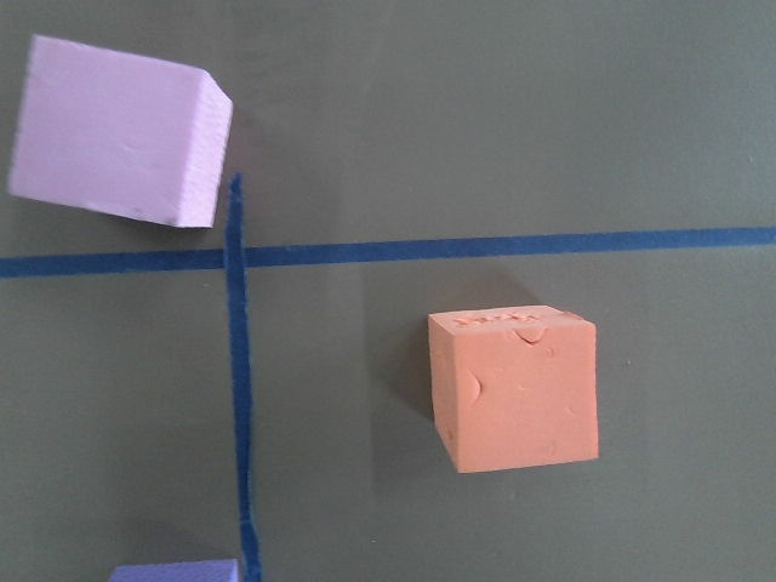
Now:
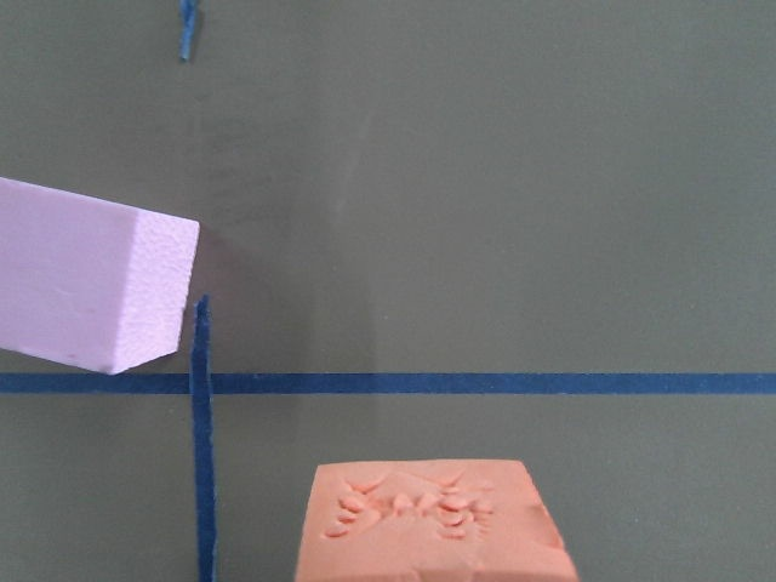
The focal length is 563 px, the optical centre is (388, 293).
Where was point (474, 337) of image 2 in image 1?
[489, 204]
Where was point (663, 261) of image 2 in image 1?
[650, 130]
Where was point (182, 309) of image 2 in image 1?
[217, 186]
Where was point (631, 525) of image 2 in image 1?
[626, 367]
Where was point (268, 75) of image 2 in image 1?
out of view
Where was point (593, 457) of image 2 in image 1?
[594, 309]
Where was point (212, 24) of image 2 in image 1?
out of view
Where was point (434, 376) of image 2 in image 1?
[454, 242]
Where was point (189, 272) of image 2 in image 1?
[218, 148]
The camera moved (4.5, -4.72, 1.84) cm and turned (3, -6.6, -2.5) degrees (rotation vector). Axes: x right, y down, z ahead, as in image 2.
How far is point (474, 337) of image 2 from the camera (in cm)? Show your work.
Match in image 1: (489, 204)
Lens distortion: small
With the camera's turn undone = (489, 204) rotated by (-3, 6.6, 2.5) degrees = (560, 238)
Parallax in y = 238 - 337 = -99 px
Pixels from centre = 238 - 293 = -55 px
Depth = (focal length * move down - pixels from centre * move ahead) / parallax = (563 * (-4.72) - (-55) * 1.84) / (-99) = (-2657.36 - (-101.2)) / (-99) = -2556.16 / (-99) = 25.8 cm
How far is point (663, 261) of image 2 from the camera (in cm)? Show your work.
Match in image 1: (650, 130)
Lens distortion: small
With the camera's turn undone = (650, 130) rotated by (-3, 6.6, 2.5) degrees = (736, 166)
Parallax in y = 166 - 261 = -95 px
Pixels from centre = 166 - 293 = -127 px
Depth = (focal length * move down - pixels from centre * move ahead) / parallax = (563 * (-4.72) - (-127) * 1.84) / (-95) = (-2657.36 - (-233.68)) / (-95) = -2423.68 / (-95) = 25.5 cm
